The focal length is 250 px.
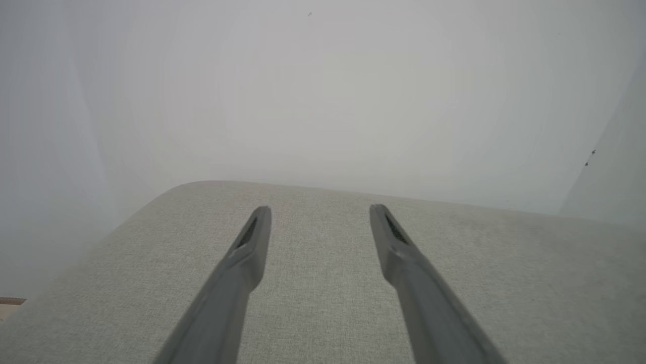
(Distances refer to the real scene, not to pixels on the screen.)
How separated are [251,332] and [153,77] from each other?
1.992ft

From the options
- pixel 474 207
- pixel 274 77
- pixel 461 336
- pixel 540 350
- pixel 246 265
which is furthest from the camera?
pixel 274 77

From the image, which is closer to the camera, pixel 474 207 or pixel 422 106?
pixel 474 207

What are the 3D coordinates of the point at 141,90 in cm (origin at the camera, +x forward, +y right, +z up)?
(58.9, -43.4, 19.6)

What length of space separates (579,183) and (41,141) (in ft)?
4.802

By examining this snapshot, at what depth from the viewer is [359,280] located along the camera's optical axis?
0.924ft

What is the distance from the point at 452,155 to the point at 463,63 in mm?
226

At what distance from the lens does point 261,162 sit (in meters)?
0.665

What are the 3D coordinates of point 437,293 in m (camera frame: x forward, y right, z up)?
(0.061, 0.028, -0.030)

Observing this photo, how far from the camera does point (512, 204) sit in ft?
2.339

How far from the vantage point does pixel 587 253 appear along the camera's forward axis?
1.095 ft

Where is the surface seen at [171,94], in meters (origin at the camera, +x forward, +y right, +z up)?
(0.594, -0.360, 0.187)

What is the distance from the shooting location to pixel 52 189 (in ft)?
2.080

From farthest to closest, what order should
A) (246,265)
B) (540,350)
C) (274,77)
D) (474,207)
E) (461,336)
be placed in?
(274,77) → (474,207) → (540,350) → (246,265) → (461,336)

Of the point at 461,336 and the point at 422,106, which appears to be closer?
the point at 461,336

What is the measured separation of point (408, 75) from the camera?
0.571m

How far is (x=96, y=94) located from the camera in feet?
1.950

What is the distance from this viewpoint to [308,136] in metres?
0.636

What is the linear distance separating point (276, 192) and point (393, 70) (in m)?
0.378

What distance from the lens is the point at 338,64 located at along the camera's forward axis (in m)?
0.561

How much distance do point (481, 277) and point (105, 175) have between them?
35.77 inches

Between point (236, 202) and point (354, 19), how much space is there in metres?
0.441

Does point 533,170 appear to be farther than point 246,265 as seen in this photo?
Yes
